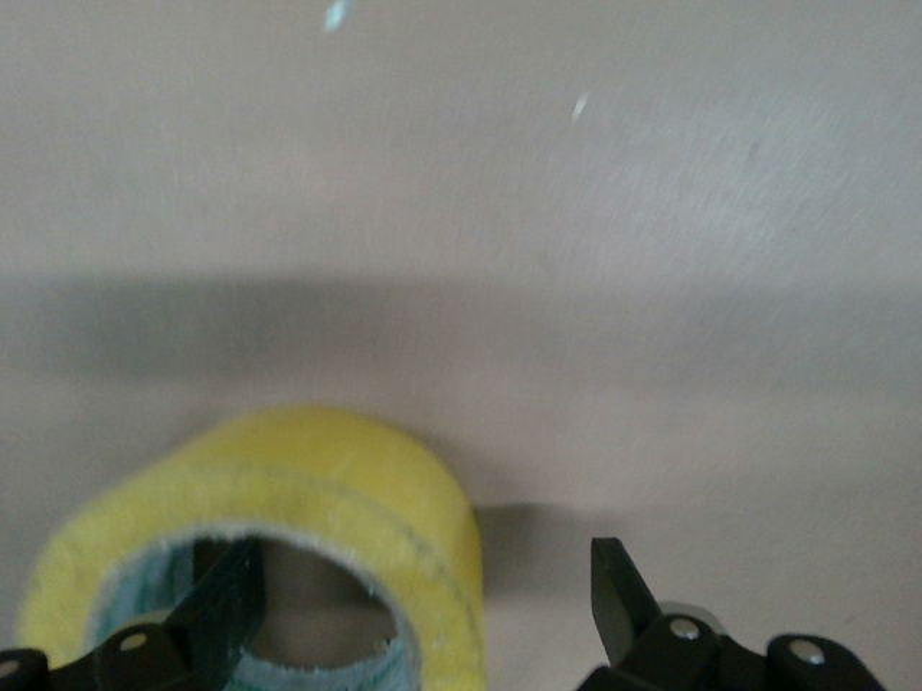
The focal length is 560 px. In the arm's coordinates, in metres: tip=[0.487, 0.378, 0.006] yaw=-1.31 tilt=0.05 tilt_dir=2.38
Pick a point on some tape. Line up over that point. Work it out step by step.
Tape: at (333, 490)
Going straight down, the gripper lands at: (427, 550)
Error right in the picture: about -0.015 m
Error up in the picture: about 0.036 m
Picture right, in the arm's axes = (cos(yaw), sin(yaw)) = (cos(-1.31), sin(-1.31)) = (0.258, -0.966)
Picture up, in the arm's axes = (-sin(yaw), cos(yaw)) = (0.966, 0.258)
Move = error right * picture right + error up * picture up = -0.015 * (0.258, -0.966) + 0.036 * (0.966, 0.258) = (0.031, 0.024) m
Goal = tip + move = (0.487, 0.378) + (0.031, 0.024) = (0.518, 0.402) m
Distance to move = sqrt(0.031^2 + 0.024^2) = 0.039 m
Already lined up (within 0.02 m)? 0.039 >= 0.02, so no
